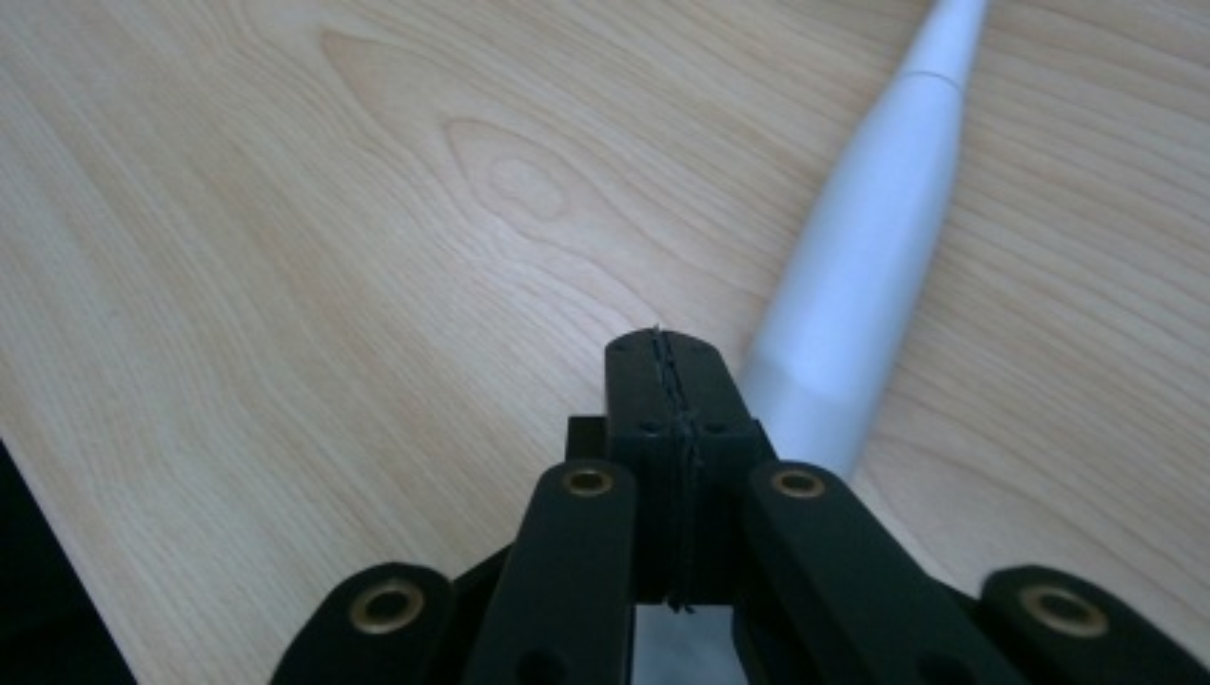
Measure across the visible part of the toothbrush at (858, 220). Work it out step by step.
Real size ≈ 2.4 cm
Opposite edges: (818, 206), (931, 247)
Apparent size = √((931 - 818)² + (247 - 206)²) = 120 px
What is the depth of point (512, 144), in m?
0.158
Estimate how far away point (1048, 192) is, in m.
0.134
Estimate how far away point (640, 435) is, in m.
0.078
